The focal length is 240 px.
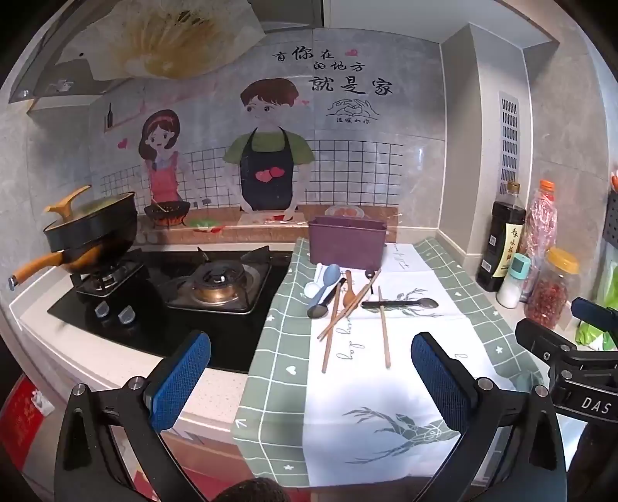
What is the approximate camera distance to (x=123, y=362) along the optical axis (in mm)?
287

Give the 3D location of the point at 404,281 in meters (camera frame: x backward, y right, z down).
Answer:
(-0.517, 0.217, 0.046)

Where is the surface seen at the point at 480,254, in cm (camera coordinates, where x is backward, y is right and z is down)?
(-51.3, 45.1, -1.7)

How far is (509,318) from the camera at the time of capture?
14.35 inches

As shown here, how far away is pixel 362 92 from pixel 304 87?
0.538ft

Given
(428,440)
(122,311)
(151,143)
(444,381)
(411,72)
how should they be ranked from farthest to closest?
(151,143), (411,72), (122,311), (428,440), (444,381)

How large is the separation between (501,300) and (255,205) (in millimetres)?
722

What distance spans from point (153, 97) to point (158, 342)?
0.781m

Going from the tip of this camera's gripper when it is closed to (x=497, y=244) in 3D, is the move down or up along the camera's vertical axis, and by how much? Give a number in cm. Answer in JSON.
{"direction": "up", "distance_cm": 7.3}

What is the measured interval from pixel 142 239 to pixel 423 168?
102.7 centimetres

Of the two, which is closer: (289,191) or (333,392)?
(333,392)

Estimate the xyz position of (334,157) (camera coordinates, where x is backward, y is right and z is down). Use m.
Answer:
(-0.627, 0.069, -0.294)

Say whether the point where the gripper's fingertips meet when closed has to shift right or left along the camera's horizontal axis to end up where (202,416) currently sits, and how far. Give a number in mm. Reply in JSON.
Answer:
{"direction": "left", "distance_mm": 136}

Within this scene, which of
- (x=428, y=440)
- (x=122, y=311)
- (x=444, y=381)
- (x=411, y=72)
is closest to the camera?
(x=444, y=381)

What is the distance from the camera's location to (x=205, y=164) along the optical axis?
65.0cm

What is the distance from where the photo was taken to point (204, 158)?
64.2 centimetres

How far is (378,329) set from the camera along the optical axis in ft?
1.241

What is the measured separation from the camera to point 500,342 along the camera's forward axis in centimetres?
29.6

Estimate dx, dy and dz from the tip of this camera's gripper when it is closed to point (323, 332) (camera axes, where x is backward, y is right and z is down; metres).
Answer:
(-0.242, 0.022, 0.081)

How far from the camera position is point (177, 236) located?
2.464 feet

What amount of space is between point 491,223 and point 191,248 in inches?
35.49

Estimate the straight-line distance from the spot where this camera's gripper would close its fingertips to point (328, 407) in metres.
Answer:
0.190

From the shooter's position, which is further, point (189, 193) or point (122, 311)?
point (189, 193)

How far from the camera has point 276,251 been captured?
66.7cm

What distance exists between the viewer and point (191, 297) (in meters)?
0.456

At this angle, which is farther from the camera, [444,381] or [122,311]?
[122,311]

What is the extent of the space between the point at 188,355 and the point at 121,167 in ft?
3.172
